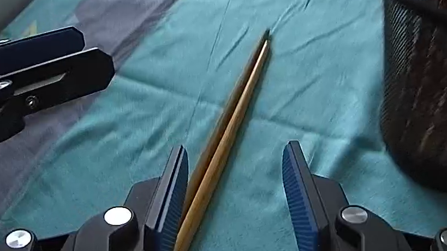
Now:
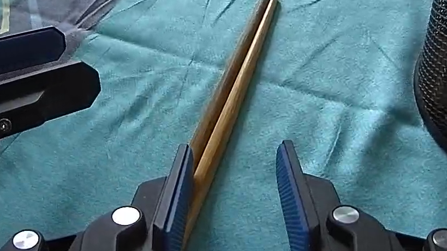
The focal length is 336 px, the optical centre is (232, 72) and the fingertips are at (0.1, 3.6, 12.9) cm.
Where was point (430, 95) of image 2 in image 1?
[387, 126]
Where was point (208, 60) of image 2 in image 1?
[211, 100]
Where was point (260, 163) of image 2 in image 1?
[249, 182]
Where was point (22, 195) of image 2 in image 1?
[56, 211]
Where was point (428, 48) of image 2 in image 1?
[385, 87]
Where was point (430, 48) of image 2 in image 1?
[387, 87]
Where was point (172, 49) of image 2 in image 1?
[182, 90]
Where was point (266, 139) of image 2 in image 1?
[254, 163]
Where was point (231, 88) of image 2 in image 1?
[229, 121]
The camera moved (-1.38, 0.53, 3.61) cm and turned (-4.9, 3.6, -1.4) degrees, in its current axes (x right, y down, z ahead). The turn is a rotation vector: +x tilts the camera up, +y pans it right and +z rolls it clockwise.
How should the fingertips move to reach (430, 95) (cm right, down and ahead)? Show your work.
Match in image 1: (387, 126)
Lens distortion: too large to triangulate
Depth by eye ≈ 11.4 cm
Right of the camera ≈ 7.7 cm
Down from the camera ≈ 0.9 cm
From the fingertips = (right, down, depth) − fingertips = (7.7, 0.9, 11.4) − (0.1, 3.6, 12.9) = (7.6, -2.7, -1.5) cm
Would the fingertips close on that exact spot? no
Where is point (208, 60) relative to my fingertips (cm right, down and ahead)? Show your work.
Match in image 1: (211, 100)
Lens distortion: small
Without the rotation = (211, 100) rotated by (4.9, -3.6, 1.4) degrees = (189, 70)
Disparity in x = 189 − 208 = -19 px
Pixels from centre = 189 − 232 = -43 px
Depth = (focal length × move right − pixels from centre × move ahead) / disparity = (336 × (-1.38) − (-43) × 3.61) / (-19) = (-463.68 − (-155.23)) / (-19) = -308.45 / (-19) = 16.2 cm
Right of the camera = (x − centre x) × depth / focal length = (208 − 232) × 16.2 / 336 = -1.2 cm
Down from the camera = (y − centre y) × depth / focal length = (60 − 72) × 16.2 / 336 = -0.6 cm
From the fingertips = (right, down, depth) − fingertips = (-1.2, -0.6, 16.2) − (0.1, 3.6, 12.9) = (-1.3, -4.2, 3.3) cm
Would the fingertips close on that exact spot? no
